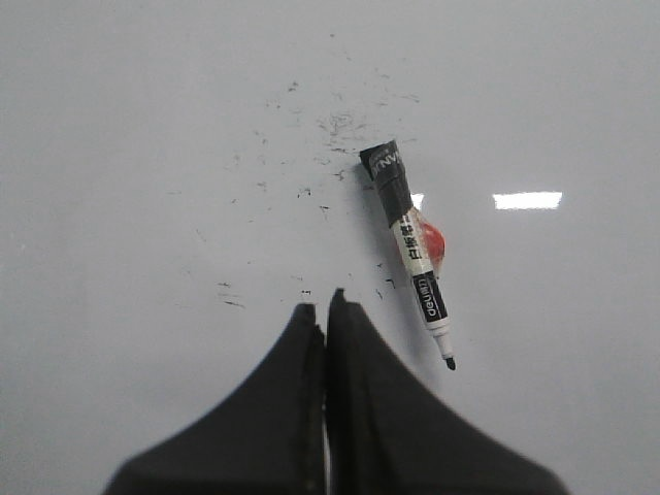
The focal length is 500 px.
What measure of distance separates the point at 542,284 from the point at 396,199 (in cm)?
10.7

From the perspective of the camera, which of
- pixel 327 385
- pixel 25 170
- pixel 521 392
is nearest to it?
pixel 327 385

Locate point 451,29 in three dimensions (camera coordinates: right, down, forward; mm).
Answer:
(76, -123, 321)

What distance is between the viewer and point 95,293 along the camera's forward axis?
0.323 meters

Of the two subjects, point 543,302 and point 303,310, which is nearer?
point 303,310

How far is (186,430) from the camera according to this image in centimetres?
6.7

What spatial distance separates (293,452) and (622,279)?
1.019 ft

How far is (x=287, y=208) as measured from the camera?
32.0cm

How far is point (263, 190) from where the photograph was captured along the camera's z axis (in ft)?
1.056

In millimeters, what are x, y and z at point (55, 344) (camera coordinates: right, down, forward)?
(-173, 76, 321)

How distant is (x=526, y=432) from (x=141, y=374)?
0.784 ft

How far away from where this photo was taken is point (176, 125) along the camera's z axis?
32.8 cm

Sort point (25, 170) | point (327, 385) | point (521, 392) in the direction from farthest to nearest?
point (25, 170), point (521, 392), point (327, 385)

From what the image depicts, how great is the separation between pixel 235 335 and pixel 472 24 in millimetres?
246

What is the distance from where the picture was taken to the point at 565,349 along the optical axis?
31.0 cm

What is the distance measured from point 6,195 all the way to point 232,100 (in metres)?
0.159

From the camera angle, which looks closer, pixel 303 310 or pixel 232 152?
pixel 303 310

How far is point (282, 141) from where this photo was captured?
0.323 metres

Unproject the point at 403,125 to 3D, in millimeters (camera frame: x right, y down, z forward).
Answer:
(46, -63, 319)

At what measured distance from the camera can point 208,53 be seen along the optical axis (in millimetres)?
330

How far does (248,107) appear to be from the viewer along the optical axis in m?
0.326

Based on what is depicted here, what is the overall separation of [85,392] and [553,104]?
342mm

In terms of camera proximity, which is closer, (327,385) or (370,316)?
(327,385)
